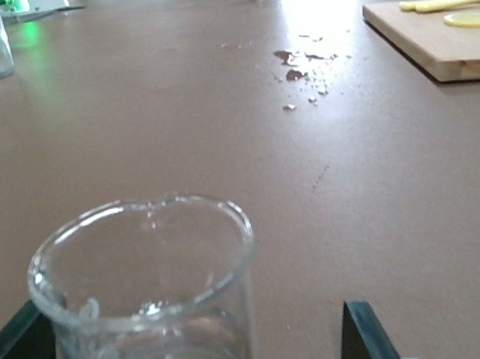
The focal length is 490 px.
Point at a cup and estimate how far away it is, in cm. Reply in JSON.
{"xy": [139, 284], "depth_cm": 17.4}
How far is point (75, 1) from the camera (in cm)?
132.3
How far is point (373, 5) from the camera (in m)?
0.651
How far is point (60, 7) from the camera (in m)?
1.104
